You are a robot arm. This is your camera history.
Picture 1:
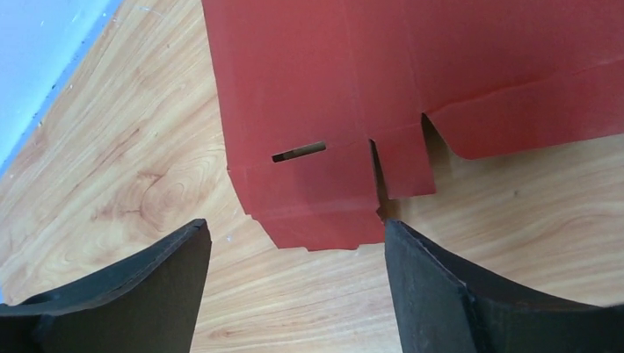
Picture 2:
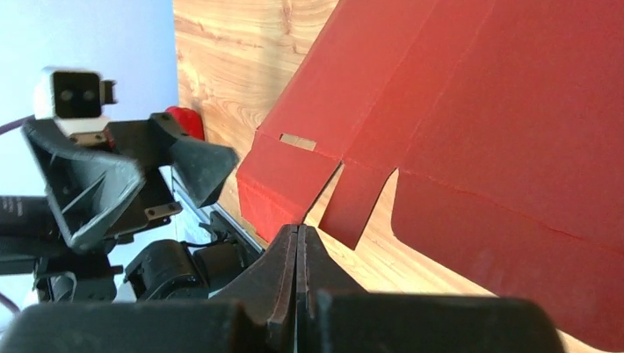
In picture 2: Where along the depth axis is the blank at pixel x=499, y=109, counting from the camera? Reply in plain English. I'd estimate 12.2cm.
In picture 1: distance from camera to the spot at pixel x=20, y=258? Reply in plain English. Somewhere near 46.7cm.
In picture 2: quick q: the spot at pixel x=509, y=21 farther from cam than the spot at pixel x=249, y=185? nope
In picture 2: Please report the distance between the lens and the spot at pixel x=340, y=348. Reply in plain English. Roughly 3.1cm.
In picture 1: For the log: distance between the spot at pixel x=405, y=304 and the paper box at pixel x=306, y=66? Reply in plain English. ~11.3cm
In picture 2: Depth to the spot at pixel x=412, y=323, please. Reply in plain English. I'd estimate 3.3cm.
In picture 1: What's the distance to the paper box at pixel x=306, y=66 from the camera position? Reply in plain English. It's 17.8cm away.
